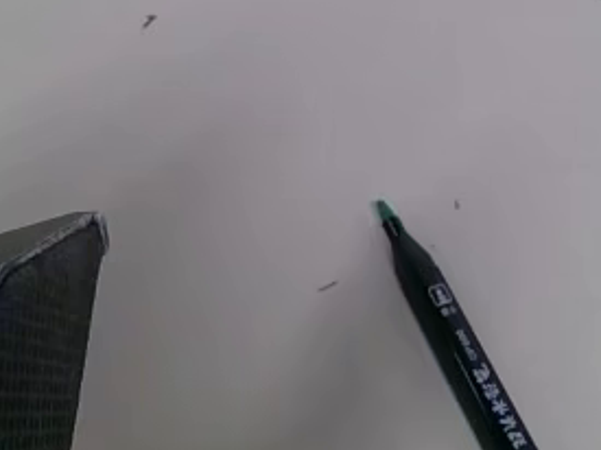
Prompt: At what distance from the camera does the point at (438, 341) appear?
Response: Around 7.9 in

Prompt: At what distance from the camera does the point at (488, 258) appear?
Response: Around 8.7 in

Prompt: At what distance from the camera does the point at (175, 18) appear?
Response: Around 9.1 in

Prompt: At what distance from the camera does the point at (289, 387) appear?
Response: Around 7.5 in

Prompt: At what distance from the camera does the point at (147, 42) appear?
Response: Around 8.8 in

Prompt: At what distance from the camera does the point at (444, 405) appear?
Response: Around 7.8 in

